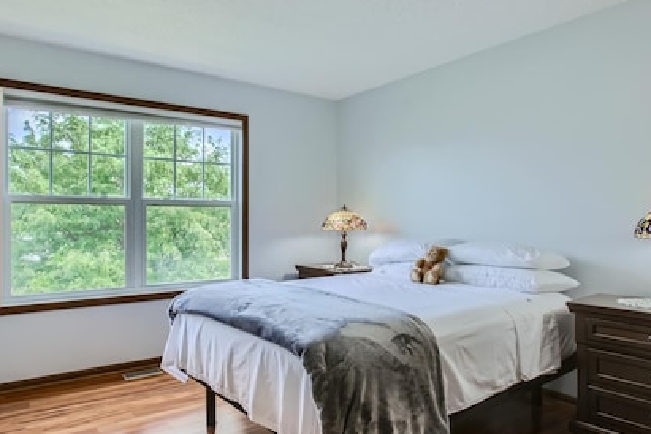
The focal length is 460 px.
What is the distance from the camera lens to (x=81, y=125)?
11.0ft

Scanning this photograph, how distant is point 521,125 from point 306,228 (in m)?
2.17

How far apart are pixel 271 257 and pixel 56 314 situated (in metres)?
1.85

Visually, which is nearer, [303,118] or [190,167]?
[190,167]

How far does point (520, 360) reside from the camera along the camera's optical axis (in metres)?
2.35

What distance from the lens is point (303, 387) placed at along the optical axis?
166 centimetres

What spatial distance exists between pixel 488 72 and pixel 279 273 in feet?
8.11

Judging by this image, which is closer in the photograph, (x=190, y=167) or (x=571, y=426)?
(x=571, y=426)

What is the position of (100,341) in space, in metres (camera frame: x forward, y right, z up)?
(3.36, -1.70, -0.94)

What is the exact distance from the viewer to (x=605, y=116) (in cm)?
290

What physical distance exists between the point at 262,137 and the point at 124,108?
125cm

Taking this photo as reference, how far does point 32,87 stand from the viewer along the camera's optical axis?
121 inches

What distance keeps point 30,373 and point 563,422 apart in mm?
3449

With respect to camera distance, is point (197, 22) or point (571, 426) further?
point (197, 22)

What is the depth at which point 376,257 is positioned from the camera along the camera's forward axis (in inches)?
148

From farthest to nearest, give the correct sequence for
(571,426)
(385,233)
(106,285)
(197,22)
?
(385,233), (106,285), (197,22), (571,426)

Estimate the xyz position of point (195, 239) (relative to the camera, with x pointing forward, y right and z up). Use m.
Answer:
(3.93, -1.13, -0.20)

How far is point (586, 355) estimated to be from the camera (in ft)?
7.79

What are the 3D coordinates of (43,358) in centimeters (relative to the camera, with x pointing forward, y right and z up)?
(312, -199, -100)

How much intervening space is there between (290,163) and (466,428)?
277 cm

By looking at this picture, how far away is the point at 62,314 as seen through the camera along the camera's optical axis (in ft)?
10.5

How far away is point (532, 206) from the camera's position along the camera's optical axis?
10.7 feet

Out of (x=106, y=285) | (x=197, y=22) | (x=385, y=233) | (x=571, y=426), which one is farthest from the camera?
(x=385, y=233)
